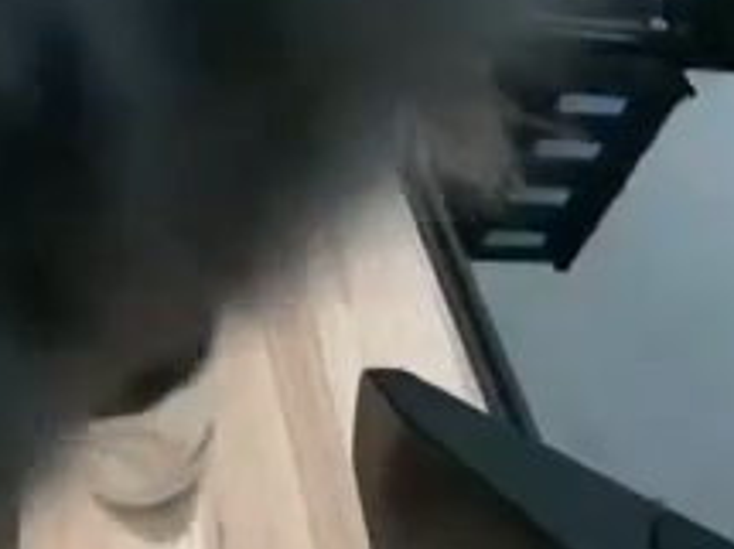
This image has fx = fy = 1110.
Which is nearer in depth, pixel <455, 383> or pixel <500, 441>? Pixel <500, 441>.
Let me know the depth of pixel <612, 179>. 829 mm.
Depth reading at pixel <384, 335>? 541 mm.
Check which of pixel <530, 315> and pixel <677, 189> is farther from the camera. Pixel <677, 189>.
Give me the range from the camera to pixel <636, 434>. 1748 mm.
